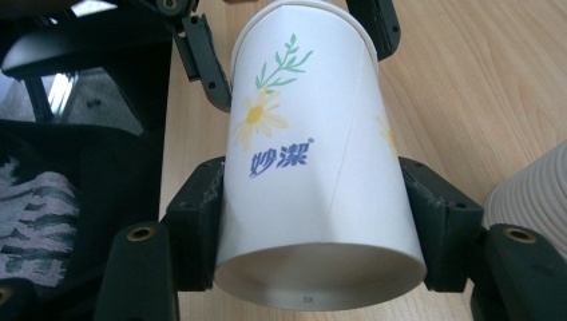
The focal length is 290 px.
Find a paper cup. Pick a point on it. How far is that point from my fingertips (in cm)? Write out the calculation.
Where the fingertips would meet: pixel (305, 177), depth ≈ 11.2 cm
Paper cup: pixel (320, 252), depth ≈ 6.6 cm
Forward = object depth - fingertip depth = 6.6 - 11.2 = -4.6 cm
Right of the fingertips ≈ 0.0 cm
Down from the fingertips ≈ 1.4 cm
Total distance = √(forward² + right² + down²) = √((-4.6)² + 0.0² + 1.4²) = 4.8 cm
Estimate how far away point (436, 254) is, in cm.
7.1
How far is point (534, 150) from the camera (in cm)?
23.6
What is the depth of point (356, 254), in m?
0.067
